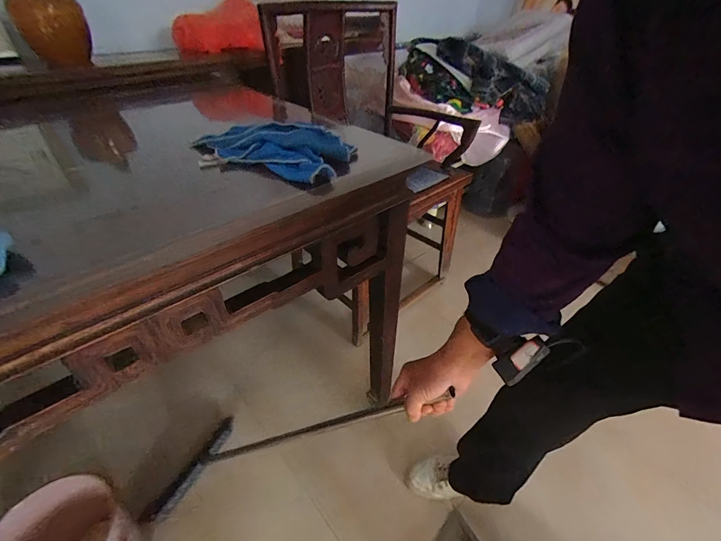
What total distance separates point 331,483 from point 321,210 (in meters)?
0.82

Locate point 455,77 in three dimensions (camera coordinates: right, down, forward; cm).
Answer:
(39.6, -80.8, 142.4)

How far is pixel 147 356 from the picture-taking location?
1.463 feet

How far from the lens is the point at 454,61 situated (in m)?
1.43

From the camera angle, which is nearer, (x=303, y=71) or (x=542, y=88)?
(x=303, y=71)

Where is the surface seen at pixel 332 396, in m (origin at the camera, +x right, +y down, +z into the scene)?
(-0.101, 0.448, 1.208)

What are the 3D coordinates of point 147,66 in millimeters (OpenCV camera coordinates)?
(-614, -587, 981)

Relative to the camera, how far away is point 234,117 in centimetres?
125.0

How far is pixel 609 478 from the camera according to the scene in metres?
0.93

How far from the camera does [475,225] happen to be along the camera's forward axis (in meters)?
1.90

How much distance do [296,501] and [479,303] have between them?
33.06 inches

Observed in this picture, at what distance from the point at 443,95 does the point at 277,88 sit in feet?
2.26

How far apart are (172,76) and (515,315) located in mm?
1139

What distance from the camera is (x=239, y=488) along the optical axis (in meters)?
0.95

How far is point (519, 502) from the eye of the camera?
95.4cm

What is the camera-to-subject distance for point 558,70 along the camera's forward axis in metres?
1.82

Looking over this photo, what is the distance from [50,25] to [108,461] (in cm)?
115.2

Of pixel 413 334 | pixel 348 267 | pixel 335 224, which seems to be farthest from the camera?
pixel 413 334

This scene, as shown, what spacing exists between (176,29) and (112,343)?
1.06 meters

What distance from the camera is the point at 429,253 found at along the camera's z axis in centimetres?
185.7

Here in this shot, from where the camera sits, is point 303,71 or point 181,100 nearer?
point 181,100

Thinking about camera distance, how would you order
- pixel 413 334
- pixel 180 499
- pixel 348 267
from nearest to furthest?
pixel 348 267
pixel 180 499
pixel 413 334
